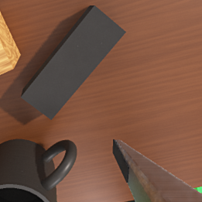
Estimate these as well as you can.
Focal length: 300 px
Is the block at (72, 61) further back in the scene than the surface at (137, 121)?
no
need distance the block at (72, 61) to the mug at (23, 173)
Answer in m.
approximately 0.102 metres
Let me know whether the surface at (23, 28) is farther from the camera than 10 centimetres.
yes
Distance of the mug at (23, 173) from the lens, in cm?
approximately 24.1 centimetres
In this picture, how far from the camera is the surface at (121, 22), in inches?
approximately 11.1 inches
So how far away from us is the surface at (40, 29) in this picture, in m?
approximately 0.270 metres
